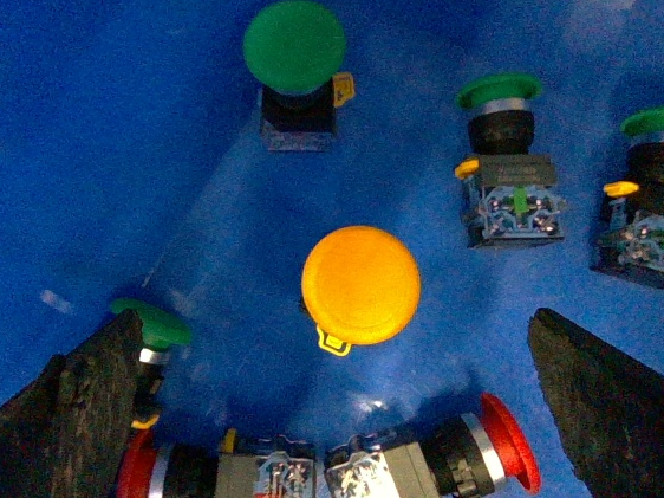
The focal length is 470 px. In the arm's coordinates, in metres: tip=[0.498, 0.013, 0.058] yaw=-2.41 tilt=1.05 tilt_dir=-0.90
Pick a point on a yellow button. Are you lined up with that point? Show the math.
Yellow button: at (360, 278)
Where the gripper would land if lowered straight down: (266, 406)
Error right in the picture ≈ 0.022 m
Error up in the picture ≈ 0.029 m
Picture right, in the arm's axes = (cos(yaw), sin(yaw)) = (cos(-2.41), sin(-2.41)) = (-0.744, -0.668)
Picture up, in the arm's axes = (-sin(yaw), cos(yaw)) = (0.668, -0.744)
Move = error right * picture right + error up * picture up = 0.022 * (-0.744, -0.668) + 0.029 * (0.668, -0.744) = (0.003, -0.036) m
New position = tip + move = (0.498, 0.013) + (0.003, -0.036) = (0.501, -0.023) m
Distance to move = sqrt(0.003^2 + (-0.036)^2) = 0.036 m
Lined up (within 0.02 m)? 0.036 >= 0.02, so no
